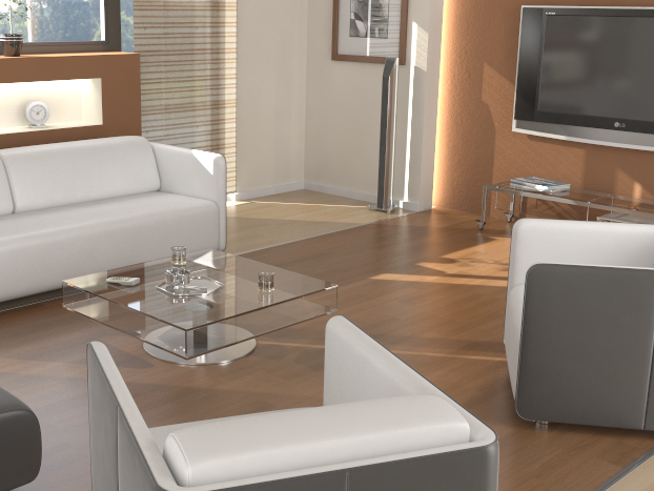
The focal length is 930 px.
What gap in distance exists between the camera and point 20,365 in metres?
4.01

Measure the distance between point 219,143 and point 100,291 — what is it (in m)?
3.30

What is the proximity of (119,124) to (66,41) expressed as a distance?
679 mm

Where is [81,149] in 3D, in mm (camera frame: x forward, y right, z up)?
(5580, -1492, 582)

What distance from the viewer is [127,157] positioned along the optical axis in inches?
228

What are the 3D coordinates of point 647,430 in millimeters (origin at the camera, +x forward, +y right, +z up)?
(3621, 1208, -700)

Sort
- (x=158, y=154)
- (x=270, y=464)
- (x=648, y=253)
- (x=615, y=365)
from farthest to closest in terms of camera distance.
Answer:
1. (x=158, y=154)
2. (x=648, y=253)
3. (x=615, y=365)
4. (x=270, y=464)

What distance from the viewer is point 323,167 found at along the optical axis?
788 cm

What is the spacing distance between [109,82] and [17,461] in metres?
3.88

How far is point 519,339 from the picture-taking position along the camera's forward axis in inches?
140

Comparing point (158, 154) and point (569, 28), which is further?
point (569, 28)

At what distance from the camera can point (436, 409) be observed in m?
2.04

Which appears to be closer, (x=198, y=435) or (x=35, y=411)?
(x=198, y=435)

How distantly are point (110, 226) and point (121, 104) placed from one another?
1602 mm

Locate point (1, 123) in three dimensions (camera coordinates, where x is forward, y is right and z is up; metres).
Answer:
(5.99, -2.13, 0.80)

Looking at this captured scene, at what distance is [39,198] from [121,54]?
4.76 ft

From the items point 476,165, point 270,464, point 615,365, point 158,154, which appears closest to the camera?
point 270,464

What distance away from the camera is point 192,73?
690 centimetres

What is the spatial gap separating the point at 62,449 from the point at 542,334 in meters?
1.78

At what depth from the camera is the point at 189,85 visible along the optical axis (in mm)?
6897

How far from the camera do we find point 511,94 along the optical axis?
6.86 metres

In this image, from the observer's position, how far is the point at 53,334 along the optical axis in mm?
4387

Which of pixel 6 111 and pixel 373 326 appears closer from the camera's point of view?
pixel 373 326
